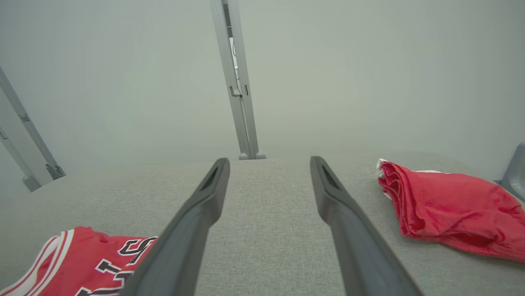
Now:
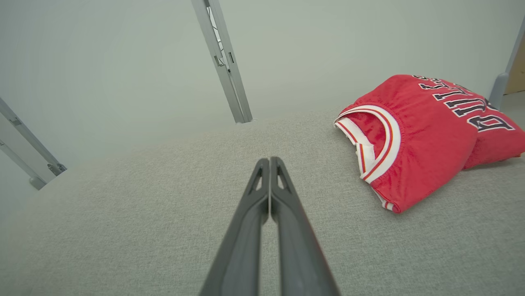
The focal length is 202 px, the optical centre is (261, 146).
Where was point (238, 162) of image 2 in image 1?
[233, 213]
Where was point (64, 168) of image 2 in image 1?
[61, 172]
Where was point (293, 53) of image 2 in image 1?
[309, 94]
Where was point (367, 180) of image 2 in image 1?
hidden
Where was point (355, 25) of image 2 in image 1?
[376, 76]
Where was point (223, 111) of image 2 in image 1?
[230, 140]
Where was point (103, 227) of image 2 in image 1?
hidden
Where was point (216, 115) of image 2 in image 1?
[222, 143]
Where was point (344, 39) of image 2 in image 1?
[363, 87]
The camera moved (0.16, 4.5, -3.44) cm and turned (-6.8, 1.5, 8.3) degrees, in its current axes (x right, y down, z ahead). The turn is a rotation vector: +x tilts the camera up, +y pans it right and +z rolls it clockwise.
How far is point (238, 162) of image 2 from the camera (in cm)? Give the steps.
Same point in image 1: (233, 213)
Lens distortion: small
Without the rotation = (233, 213) rotated by (6.8, -1.5, -8.3) degrees = (237, 191)
Disparity in y = 191 − 162 = 29 px
Pixels from centre = 191 − 146 = 45 px
Depth = (focal length × move down − pixels from centre × move ahead) ÷ disparity = (202 × 4.5 − 45 × (-3.44)) ÷ 29 = (909 − (-154.8)) ÷ 29 = 1063.8 ÷ 29 = 36.7 cm
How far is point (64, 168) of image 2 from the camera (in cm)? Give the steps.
Same point in image 1: (61, 172)
Lens distortion: too large to triangulate
Depth by eye ≈ 101.2 cm
